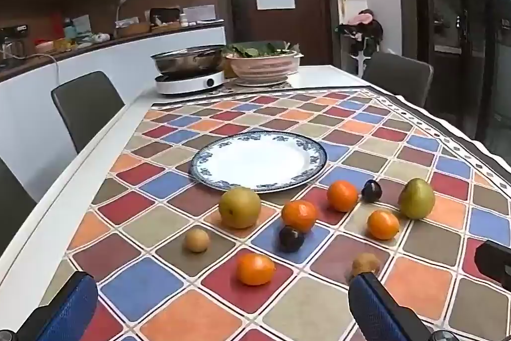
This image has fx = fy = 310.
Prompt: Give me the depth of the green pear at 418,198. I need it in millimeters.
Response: It's about 302 millimeters away.

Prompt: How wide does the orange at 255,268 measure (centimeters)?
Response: I'd put it at 3.4 centimeters.

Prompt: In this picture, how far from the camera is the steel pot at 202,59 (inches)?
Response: The camera is 36.7 inches from the steel pot at 202,59.

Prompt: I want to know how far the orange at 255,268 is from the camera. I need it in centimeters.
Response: Maybe 27.0 centimeters.

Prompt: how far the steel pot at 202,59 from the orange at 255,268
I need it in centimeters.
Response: Around 82.9 centimeters, point to point.

